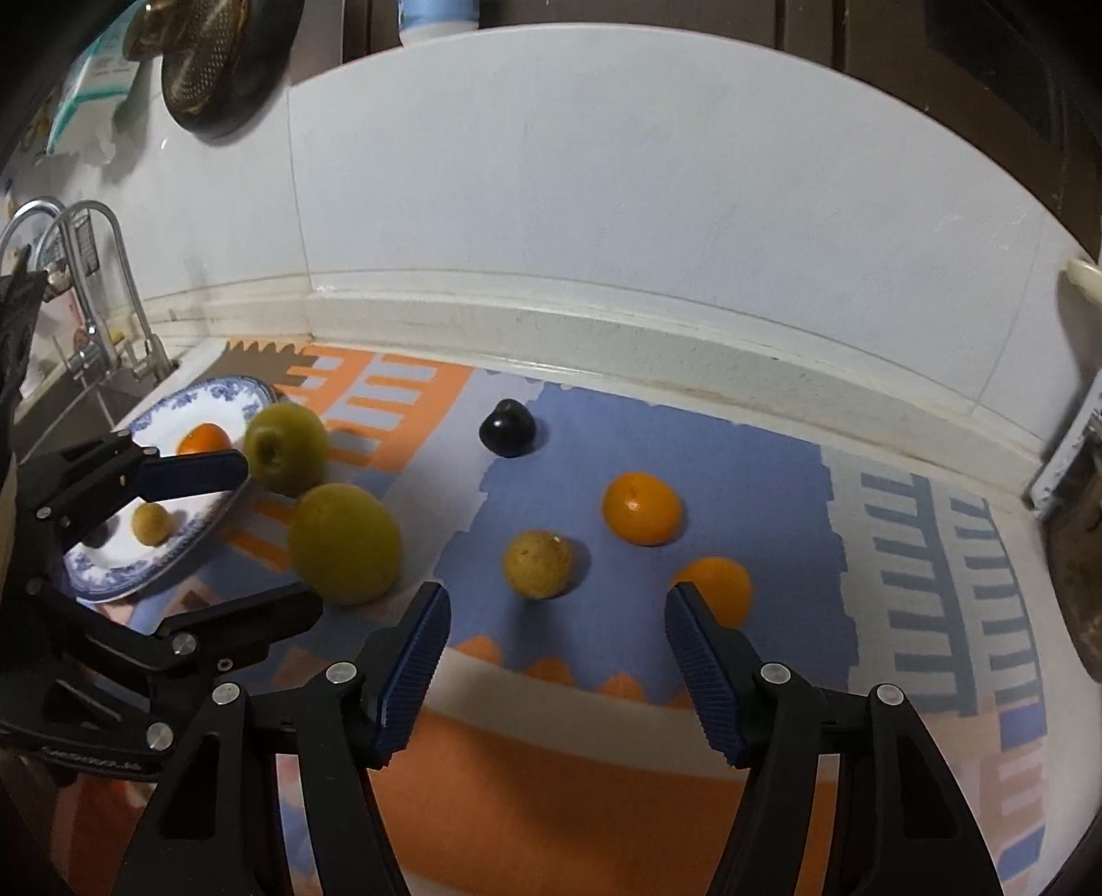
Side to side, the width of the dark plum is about 3.0 cm.
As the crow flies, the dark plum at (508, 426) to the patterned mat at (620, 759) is 16.1 cm.
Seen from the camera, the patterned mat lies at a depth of 12.2 cm.
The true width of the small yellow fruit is 2.7 cm.
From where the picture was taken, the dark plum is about 21.5 cm away.
